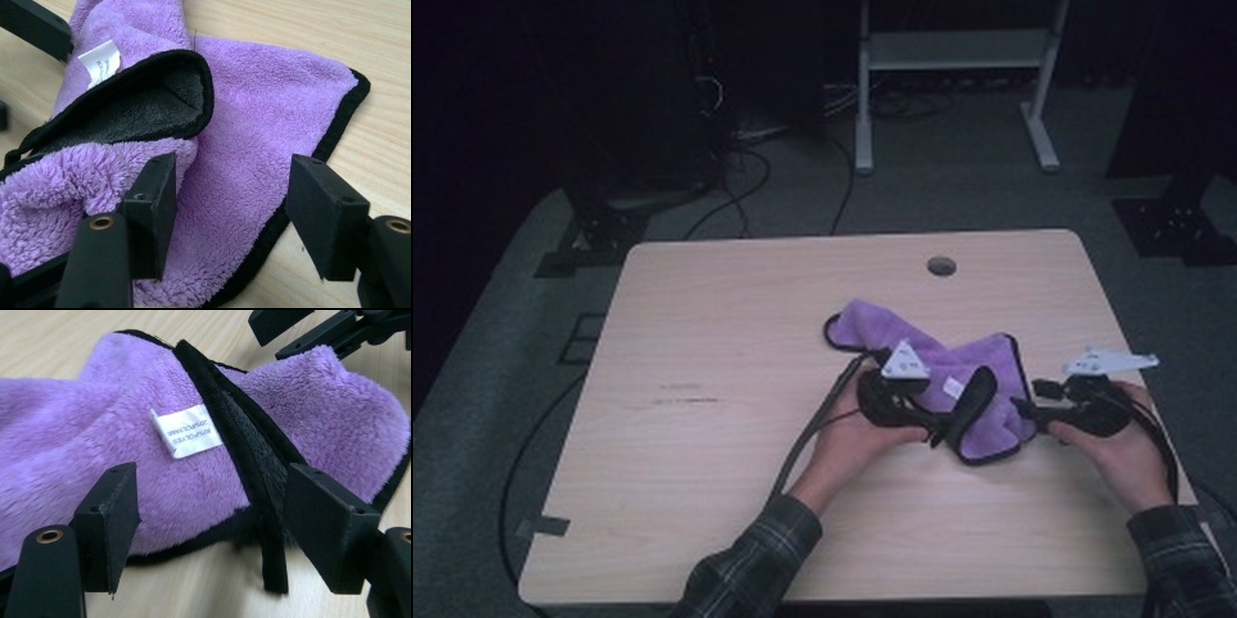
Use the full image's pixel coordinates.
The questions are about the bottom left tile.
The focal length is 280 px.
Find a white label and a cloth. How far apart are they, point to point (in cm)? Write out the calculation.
White label: at (185, 431), depth ≈ 12.9 cm
Cloth: at (44, 450), depth ≈ 12.4 cm
Difference across the image ≈ 6.4 cm
Depth difference = 12.9 - 12.4 = 0.5 cm
Distance = sqrt(difference across the image^2 + depth difference^2) = sqrt(6.4^2 + 0.5^2) = 6.4 cm
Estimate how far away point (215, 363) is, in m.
0.223
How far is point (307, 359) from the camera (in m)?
0.143
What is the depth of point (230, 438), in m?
0.129
